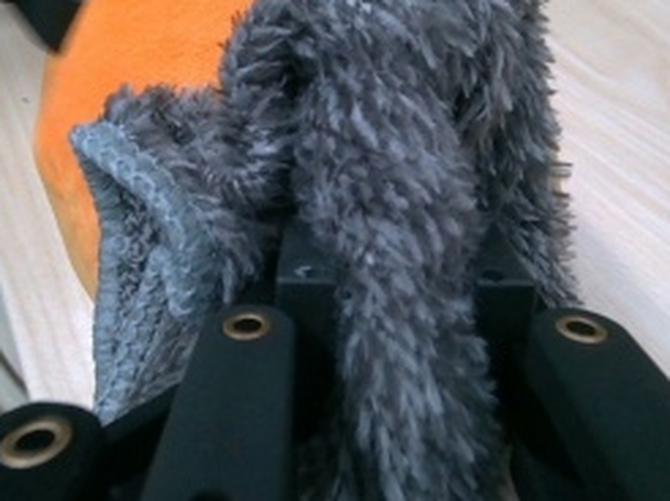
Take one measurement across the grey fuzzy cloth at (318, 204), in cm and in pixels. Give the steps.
Physical span: about 7.6 cm
Edges: (99, 213), (561, 196)
Span in pixels = sqrt((561 - 99)^2 + (213 - 196)^2) = 462 px
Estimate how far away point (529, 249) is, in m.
0.10
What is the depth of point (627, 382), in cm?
6.0
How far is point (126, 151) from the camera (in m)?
0.09
